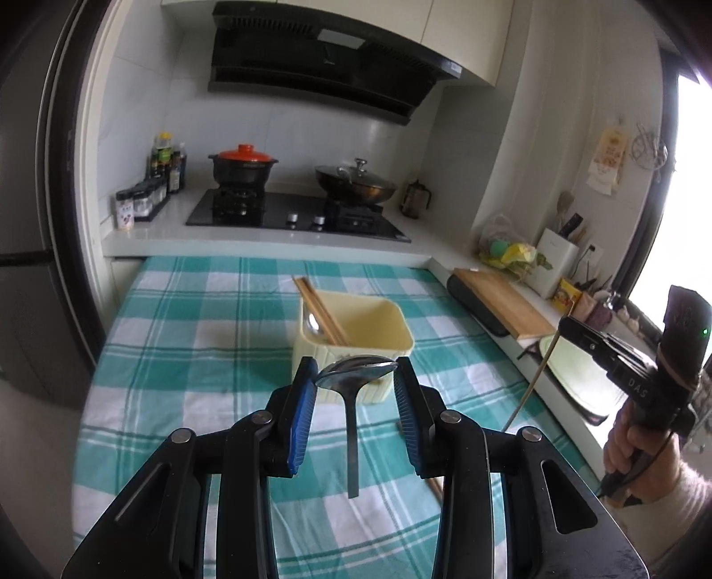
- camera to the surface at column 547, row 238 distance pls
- 85.8cm
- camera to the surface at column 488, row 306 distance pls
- 67.0cm
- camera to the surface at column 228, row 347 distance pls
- 44.3cm
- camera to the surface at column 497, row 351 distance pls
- 62.9cm
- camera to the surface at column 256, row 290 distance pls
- 60.0cm
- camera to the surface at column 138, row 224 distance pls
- 60.9cm
